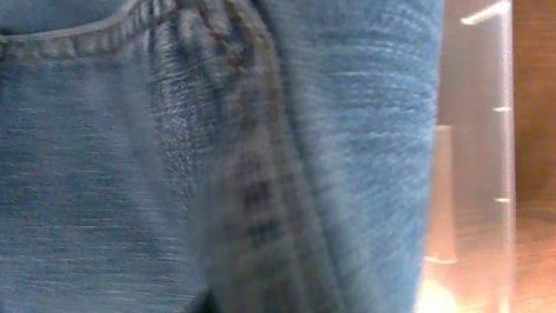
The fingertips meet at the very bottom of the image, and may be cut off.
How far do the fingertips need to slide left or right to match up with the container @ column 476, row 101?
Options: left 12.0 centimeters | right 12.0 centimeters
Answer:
right 12.0 centimeters
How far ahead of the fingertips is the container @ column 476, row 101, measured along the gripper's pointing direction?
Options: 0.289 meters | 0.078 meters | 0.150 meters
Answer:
0.150 meters
